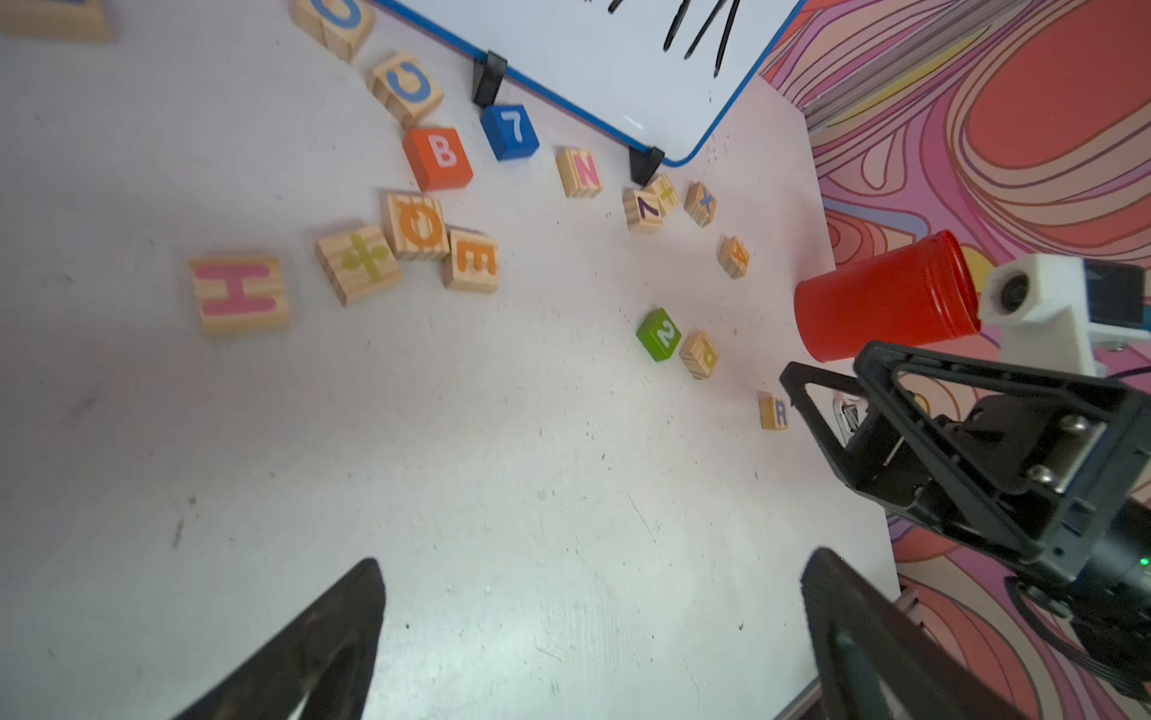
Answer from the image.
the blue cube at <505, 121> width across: 0.032 m
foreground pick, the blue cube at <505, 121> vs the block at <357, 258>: The block
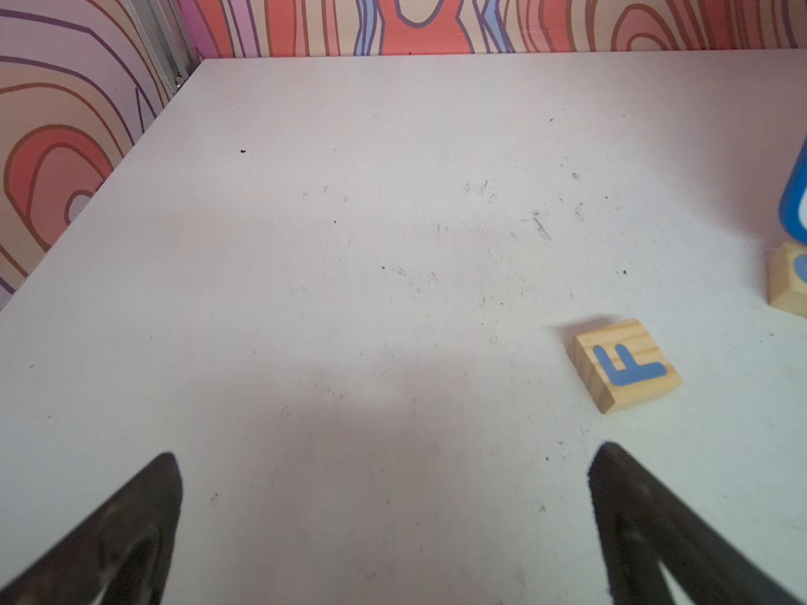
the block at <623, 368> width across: 0.033 m
